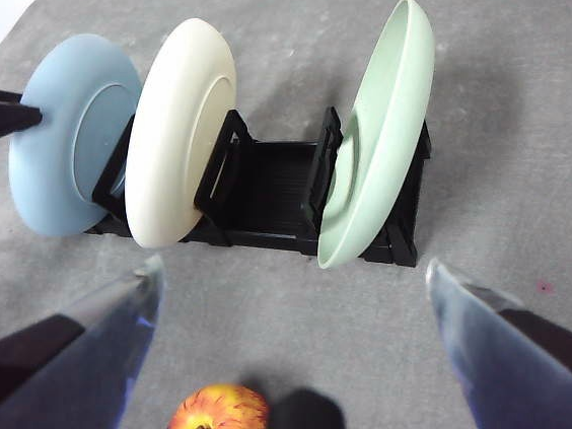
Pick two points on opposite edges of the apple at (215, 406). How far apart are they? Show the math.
True span ≈ 6.2 cm
Edge pixels: (179, 406), (268, 406)
Span in the image = 268 - 179 = 89 px
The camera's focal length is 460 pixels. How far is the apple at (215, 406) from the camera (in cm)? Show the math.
Distance from the camera = focal length · true span / span in the image = 460 · 6.2 / 89 = 32.0 cm
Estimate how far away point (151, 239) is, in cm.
35.5
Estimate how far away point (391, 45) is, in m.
0.348
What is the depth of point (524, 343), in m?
0.089
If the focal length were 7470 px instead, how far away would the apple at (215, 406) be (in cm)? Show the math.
Distance from the camera = focal length · true span / span in the image = 7470 · 6.2 / 89 = 520.4 cm
